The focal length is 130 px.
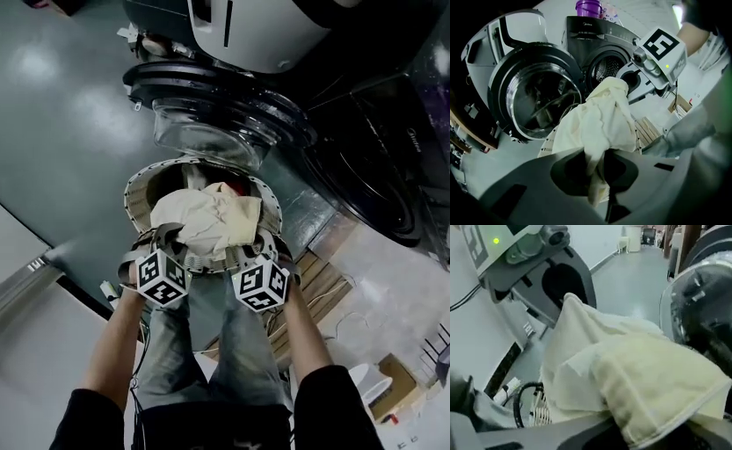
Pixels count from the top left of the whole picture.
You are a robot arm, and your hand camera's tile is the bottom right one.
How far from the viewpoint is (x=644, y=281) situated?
160.9 cm

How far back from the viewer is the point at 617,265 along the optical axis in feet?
7.610

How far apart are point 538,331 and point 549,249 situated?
1107 mm

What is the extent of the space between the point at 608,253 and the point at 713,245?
113.63 inches

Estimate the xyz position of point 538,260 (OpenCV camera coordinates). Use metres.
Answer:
(-0.059, -0.077, 0.138)

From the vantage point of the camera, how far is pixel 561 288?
18.3cm

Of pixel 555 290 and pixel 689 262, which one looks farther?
pixel 689 262

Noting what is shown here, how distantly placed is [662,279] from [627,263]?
1.013 metres

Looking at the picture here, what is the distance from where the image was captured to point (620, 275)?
1887mm

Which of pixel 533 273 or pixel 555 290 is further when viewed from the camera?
pixel 555 290

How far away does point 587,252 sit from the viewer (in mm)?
1914

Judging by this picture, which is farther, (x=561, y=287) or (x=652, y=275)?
(x=652, y=275)

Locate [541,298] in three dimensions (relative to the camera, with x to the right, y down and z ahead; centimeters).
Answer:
(-5.2, -4.0, 14.6)

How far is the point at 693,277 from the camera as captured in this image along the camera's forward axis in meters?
0.207

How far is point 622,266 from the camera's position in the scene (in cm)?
225.3

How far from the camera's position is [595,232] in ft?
6.569

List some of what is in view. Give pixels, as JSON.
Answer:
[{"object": "cloth", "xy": [635, 376]}]

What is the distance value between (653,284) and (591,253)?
45.91 inches
